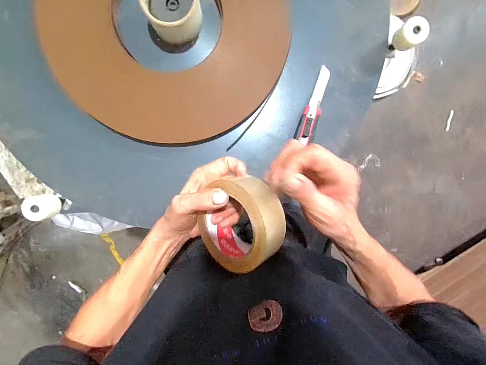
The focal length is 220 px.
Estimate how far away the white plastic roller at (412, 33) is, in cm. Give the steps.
Edge pixels: (394, 49), (427, 20)
Actual span ≈ 7.1 cm
Span in the image = sqrt((427 - 394)^2 + (49 - 20)^2) = 44 px
Depth = focal length * actual span / span in the image = 220 * 7.1 / 44 = 35.5 cm
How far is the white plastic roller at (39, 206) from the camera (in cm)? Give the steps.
Edge pixels: (20, 210), (62, 205)
Actual span ≈ 7.2 cm
Span in the image = sqrt((62 - 20)^2 + (210 - 205)^2) = 42 px
Depth = focal length * actual span / span in the image = 220 * 7.2 / 42 = 37.7 cm
